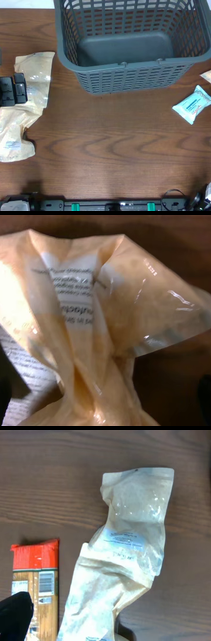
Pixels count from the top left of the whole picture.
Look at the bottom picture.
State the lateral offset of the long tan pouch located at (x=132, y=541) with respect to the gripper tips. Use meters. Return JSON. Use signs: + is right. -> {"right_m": 0.019}
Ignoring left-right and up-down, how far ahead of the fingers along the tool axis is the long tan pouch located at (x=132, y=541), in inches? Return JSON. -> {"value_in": 8.8}
